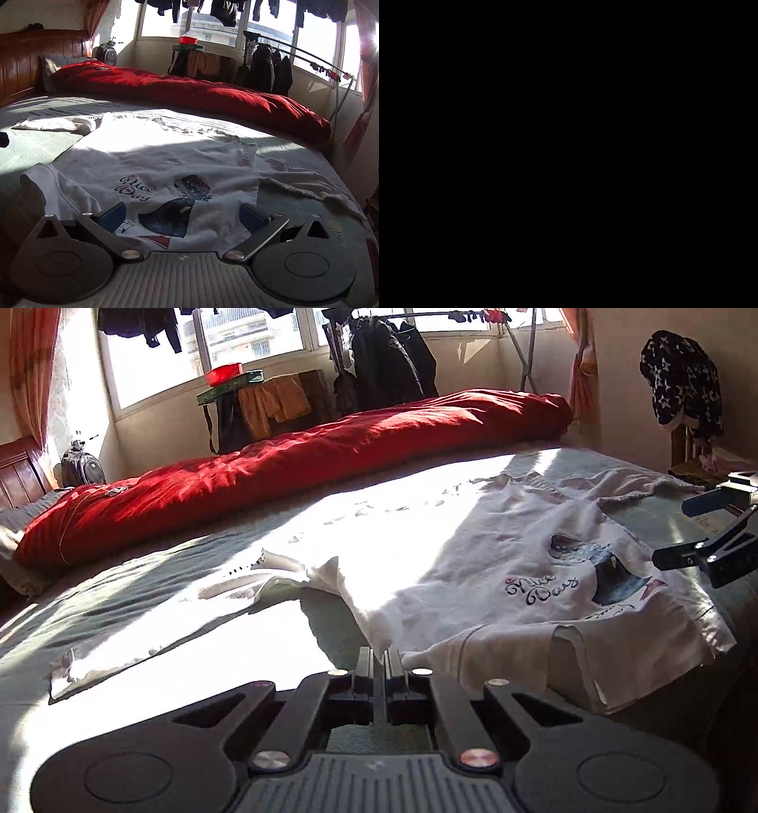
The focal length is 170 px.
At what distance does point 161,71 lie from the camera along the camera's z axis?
2355 mm

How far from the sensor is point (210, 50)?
209.7 centimetres

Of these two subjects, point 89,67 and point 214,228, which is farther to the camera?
point 89,67

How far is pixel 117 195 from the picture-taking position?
0.265 meters

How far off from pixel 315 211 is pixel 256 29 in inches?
104.09

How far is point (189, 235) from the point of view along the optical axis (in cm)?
21.8

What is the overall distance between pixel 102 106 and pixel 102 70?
0.515m

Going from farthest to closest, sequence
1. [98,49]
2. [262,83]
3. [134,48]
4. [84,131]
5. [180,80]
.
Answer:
[134,48] > [98,49] > [262,83] > [180,80] > [84,131]

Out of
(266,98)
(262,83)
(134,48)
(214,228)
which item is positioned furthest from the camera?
(134,48)

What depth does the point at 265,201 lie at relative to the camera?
30.7 centimetres

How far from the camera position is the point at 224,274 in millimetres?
46

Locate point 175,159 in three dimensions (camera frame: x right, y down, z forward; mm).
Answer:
(-16, -6, 374)

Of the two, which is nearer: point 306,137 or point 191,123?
point 191,123

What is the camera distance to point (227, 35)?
199.4 centimetres

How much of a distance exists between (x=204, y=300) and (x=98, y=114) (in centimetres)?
69.3

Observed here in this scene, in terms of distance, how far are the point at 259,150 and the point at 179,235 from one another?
0.397 metres

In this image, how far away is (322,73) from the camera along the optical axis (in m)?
1.707

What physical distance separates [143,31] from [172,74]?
1249 mm

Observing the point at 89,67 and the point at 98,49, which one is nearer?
the point at 89,67

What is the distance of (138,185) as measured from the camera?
293 mm

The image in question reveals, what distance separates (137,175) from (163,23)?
2776 millimetres

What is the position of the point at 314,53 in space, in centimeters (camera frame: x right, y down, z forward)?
(195.2, -163.9, 168.9)

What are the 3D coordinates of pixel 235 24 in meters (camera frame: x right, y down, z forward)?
(0.650, -1.735, 1.629)
